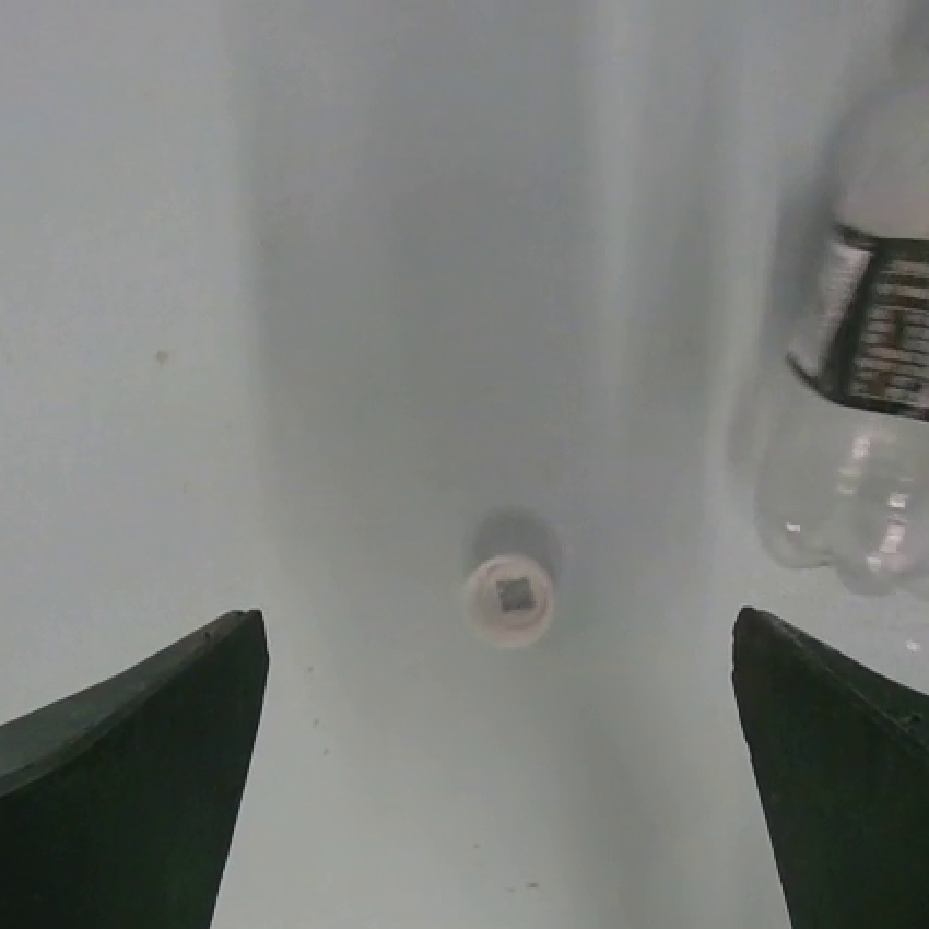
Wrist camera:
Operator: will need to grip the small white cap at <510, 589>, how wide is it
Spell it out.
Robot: Three centimetres.
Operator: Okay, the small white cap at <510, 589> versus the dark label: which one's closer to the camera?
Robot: The dark label.
